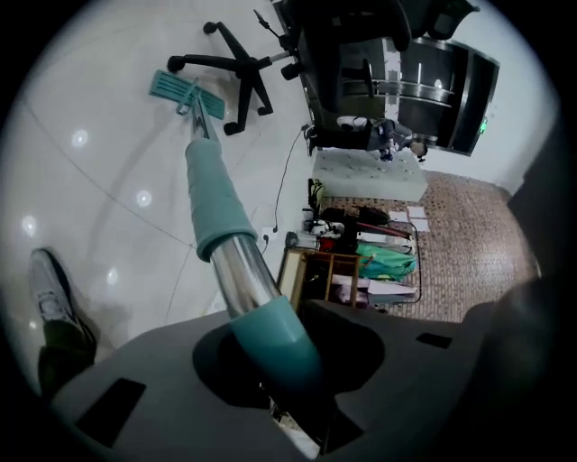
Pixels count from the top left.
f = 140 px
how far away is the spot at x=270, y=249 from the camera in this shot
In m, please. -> 1.068 m
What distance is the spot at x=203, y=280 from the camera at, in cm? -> 50.5 cm
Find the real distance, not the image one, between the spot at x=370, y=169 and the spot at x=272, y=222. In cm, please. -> 208.6 cm
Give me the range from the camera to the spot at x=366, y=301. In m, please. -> 1.205 m
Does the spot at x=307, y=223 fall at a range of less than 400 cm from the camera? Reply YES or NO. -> YES
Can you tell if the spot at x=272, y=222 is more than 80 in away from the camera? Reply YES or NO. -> NO
